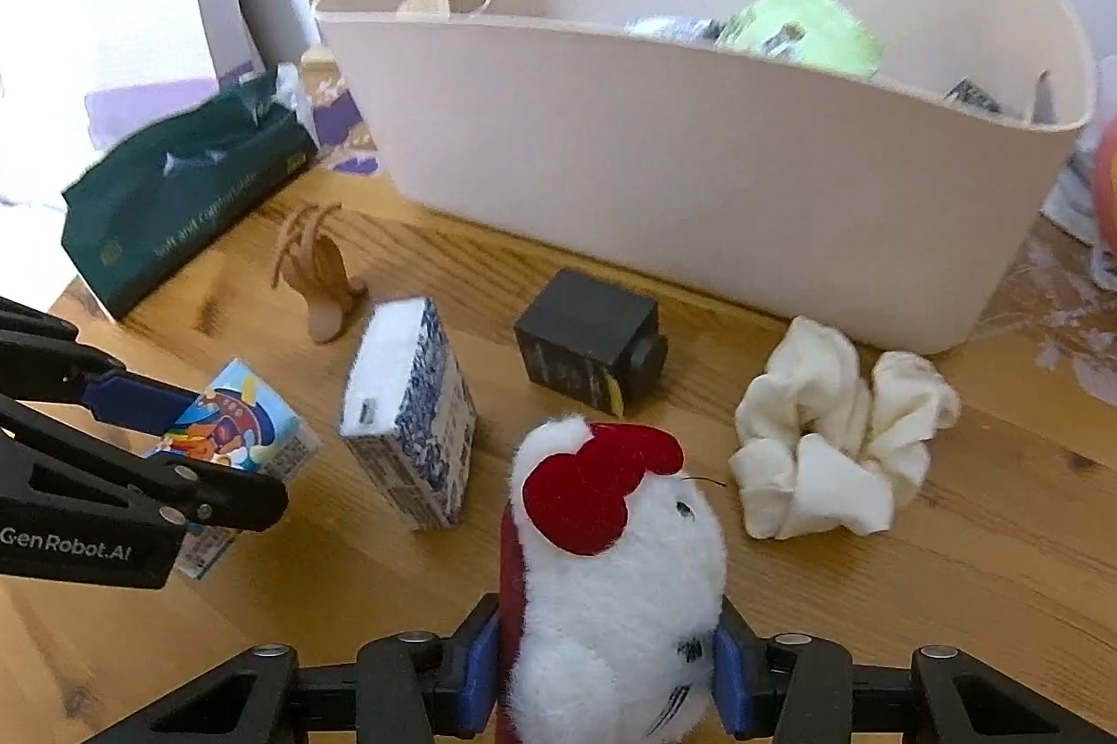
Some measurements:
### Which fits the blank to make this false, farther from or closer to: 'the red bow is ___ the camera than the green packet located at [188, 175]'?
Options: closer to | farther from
farther from

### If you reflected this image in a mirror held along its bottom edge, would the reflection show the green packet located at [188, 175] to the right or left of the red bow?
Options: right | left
left

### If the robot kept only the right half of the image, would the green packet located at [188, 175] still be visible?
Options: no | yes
no

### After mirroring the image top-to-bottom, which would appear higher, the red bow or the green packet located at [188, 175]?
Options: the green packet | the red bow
the red bow

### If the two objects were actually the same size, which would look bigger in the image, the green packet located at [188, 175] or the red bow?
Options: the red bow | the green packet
the red bow

